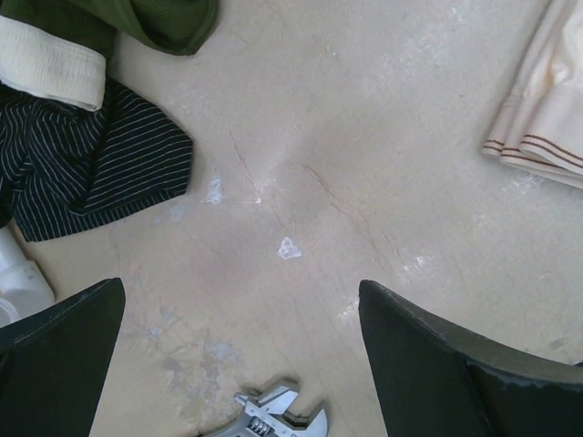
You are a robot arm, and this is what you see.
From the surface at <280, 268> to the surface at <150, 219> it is 110 mm.
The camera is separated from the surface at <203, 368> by 333 mm.
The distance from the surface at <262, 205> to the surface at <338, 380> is 150 mm.
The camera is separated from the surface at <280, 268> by 296 mm.
